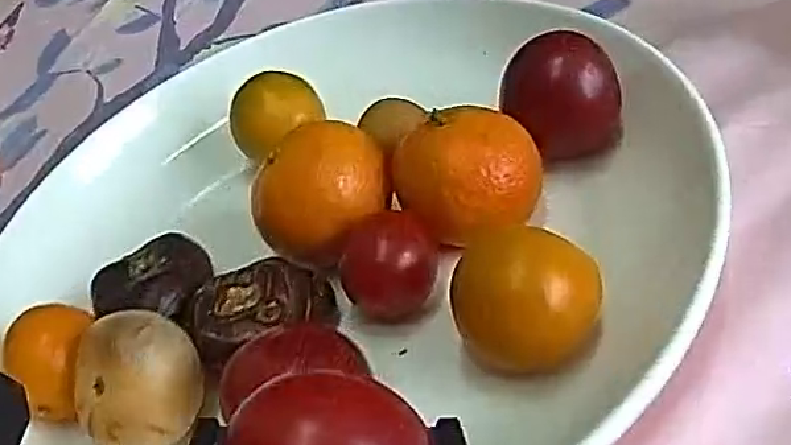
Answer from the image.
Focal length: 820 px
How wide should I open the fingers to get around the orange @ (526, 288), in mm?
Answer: 38 millimeters.
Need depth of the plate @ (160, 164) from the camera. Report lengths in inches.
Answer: 13.1 inches.
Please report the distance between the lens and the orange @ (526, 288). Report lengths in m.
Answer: 0.194 meters.
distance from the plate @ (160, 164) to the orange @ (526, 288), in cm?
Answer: 18.7 centimeters.
